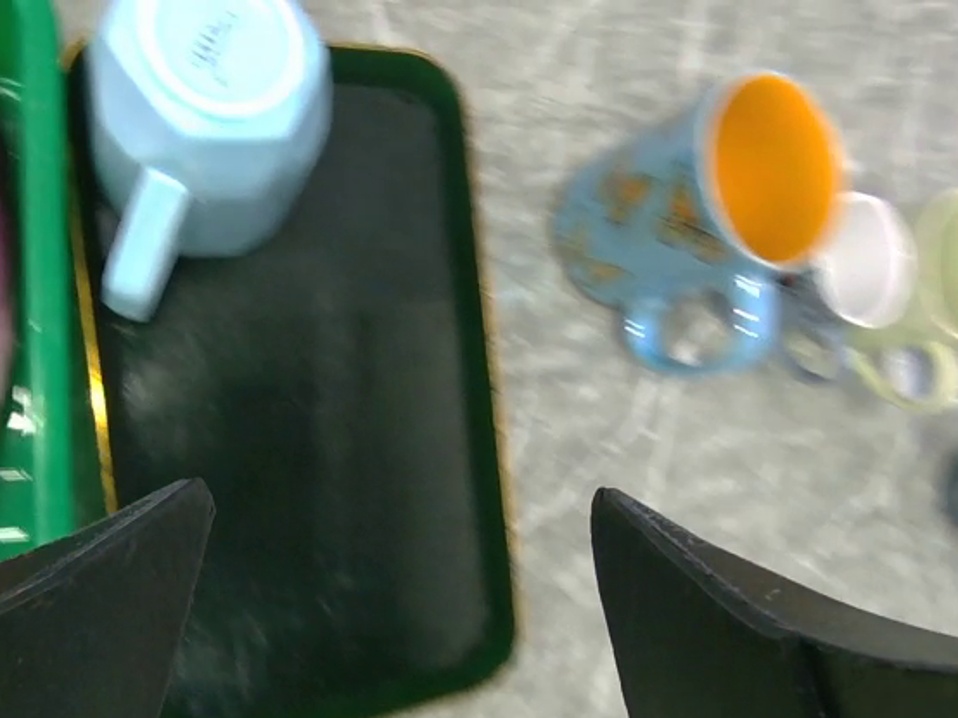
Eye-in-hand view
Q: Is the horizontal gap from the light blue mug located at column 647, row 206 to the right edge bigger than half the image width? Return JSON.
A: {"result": "no"}
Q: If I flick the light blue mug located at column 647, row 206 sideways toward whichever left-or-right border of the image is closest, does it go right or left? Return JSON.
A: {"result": "right"}
